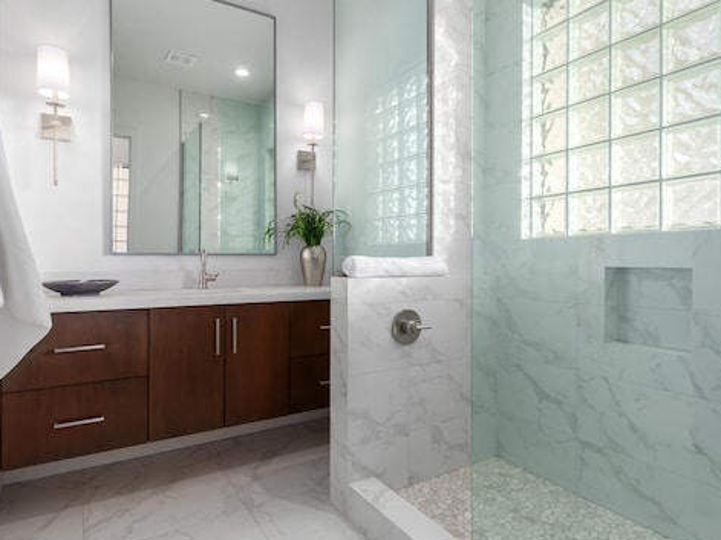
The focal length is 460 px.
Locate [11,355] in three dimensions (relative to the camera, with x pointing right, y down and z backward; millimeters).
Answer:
(-758, 186, -1027)

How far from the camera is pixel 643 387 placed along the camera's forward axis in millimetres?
1431

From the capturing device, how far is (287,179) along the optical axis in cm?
275

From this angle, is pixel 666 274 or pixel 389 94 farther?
pixel 389 94

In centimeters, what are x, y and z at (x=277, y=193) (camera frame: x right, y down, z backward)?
(-49, -46, -272)

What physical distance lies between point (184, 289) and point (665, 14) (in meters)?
2.31

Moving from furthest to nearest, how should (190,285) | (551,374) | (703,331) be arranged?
(190,285), (551,374), (703,331)

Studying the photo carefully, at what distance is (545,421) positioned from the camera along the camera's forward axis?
5.67ft

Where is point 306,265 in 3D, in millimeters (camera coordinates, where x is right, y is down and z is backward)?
(-303, -28, -2628)

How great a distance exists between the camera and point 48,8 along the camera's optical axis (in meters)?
2.16

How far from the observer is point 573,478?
1.63 meters

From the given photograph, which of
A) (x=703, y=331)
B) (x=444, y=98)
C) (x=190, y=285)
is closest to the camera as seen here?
(x=703, y=331)

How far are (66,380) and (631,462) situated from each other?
1.99m

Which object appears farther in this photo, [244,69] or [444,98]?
[244,69]

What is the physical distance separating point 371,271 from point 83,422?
122cm

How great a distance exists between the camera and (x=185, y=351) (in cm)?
195

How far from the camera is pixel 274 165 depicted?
271cm

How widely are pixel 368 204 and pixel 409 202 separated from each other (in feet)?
0.67

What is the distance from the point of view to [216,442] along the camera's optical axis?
2494 mm

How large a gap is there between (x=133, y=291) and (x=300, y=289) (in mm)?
820

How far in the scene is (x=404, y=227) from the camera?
2.14 metres

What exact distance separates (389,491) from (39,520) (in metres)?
1.31

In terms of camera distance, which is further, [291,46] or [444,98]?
[291,46]
